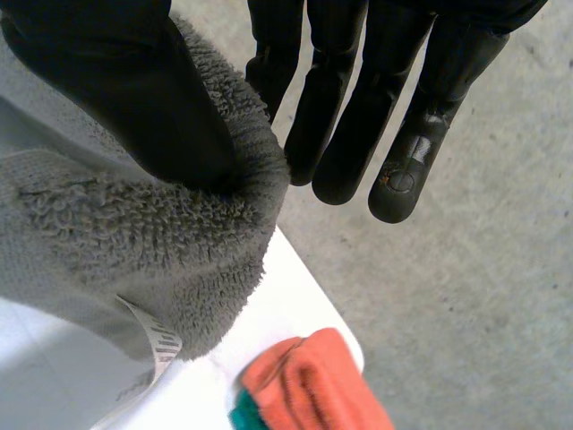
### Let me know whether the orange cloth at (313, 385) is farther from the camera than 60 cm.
no

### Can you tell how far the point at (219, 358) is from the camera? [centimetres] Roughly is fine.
44 cm from the camera.

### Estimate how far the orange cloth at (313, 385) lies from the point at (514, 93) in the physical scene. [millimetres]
Looks like 573 mm.

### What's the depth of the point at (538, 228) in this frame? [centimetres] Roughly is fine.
Approximately 62 cm.

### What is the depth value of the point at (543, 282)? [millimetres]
Depth: 632 mm.

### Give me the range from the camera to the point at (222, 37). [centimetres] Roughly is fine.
Its depth is about 76 cm.

